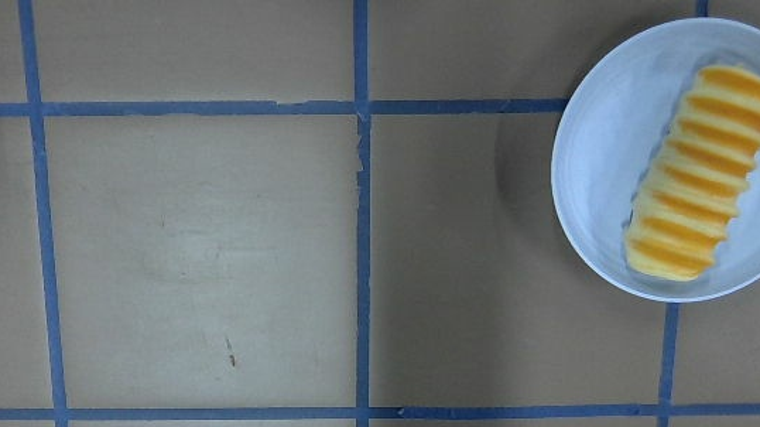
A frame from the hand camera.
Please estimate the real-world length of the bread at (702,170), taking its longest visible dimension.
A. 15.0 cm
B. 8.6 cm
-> A
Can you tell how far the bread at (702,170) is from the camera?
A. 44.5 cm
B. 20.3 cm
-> A
